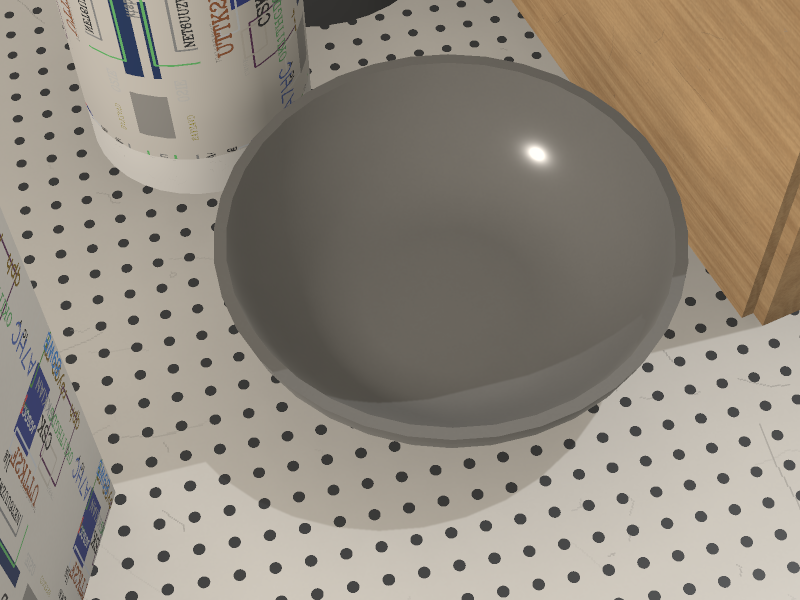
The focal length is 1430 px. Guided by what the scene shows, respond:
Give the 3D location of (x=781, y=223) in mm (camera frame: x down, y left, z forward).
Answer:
(-18, -89, 335)

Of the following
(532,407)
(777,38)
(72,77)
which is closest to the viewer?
(777,38)

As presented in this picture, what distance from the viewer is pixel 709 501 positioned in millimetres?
339

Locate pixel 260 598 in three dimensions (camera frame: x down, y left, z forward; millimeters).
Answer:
(68, 32, 327)

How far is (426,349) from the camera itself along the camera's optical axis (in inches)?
14.10

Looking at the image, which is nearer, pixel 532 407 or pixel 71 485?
pixel 71 485

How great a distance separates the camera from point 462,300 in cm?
36.6

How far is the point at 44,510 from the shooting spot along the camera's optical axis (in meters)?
0.291

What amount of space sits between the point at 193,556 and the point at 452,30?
17.8 cm

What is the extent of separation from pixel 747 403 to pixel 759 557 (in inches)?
1.61

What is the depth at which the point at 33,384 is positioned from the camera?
27.5 cm

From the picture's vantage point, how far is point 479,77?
1.225 feet

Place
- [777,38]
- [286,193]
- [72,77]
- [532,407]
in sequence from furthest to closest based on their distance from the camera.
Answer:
[72,77] → [286,193] → [532,407] → [777,38]

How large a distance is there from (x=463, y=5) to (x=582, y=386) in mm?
144

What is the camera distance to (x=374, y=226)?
0.379 m

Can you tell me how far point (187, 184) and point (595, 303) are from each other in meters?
0.115

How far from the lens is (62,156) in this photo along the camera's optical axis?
0.399 meters

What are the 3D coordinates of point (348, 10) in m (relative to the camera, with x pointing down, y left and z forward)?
(-0.086, 0.015, 0.422)

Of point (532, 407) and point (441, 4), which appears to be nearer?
point (532, 407)

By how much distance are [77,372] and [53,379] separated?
2.96 inches

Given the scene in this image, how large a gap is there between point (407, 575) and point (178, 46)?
137mm

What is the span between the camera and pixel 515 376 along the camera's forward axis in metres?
0.354

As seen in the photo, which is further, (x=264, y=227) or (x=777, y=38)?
(x=264, y=227)
